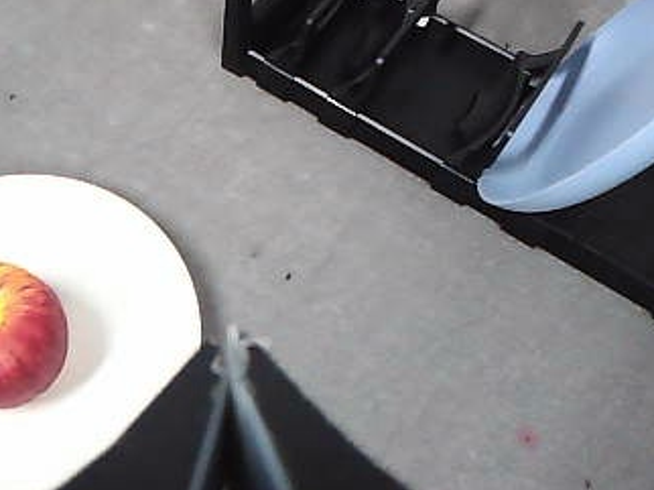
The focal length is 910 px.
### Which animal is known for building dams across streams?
The beaver is known for building dams across streams.

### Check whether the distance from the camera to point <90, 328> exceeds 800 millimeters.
no

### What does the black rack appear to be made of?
Plastic or coated metal

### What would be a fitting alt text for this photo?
A gripper's view of a grey surface with fruit on a dish at the left and a black rack at the upper right.

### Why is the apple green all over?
It isn't; it's red with some yellow.

